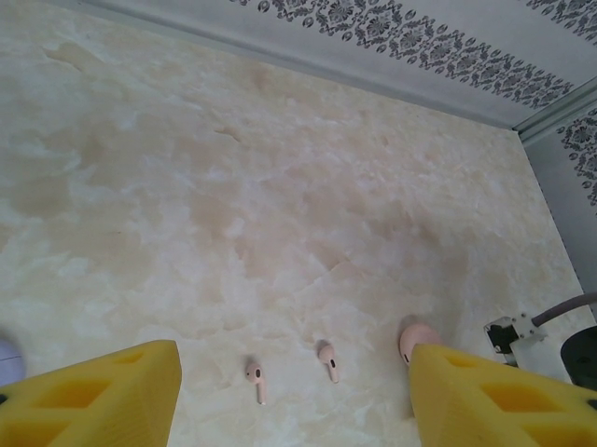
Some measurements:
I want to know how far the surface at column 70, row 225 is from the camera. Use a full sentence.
In camera coordinates, the surface at column 70, row 225 has a depth of 27.9 centimetres.
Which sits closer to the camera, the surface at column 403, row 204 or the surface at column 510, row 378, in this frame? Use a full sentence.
Of the surface at column 403, row 204 and the surface at column 510, row 378, the camera is closer to the surface at column 510, row 378.
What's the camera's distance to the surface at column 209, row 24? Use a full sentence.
In this image, the depth of the surface at column 209, row 24 is roughly 42.8 centimetres.
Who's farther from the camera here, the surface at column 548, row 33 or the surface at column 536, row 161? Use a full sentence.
Between the surface at column 548, row 33 and the surface at column 536, row 161, the one lying at greater depth is the surface at column 536, row 161.
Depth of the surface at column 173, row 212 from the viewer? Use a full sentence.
Along the camera's viewing axis, the surface at column 173, row 212 is 32.1 centimetres out.
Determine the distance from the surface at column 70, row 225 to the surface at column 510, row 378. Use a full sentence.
The segment joining the surface at column 70, row 225 and the surface at column 510, row 378 has a length of 29.9 centimetres.
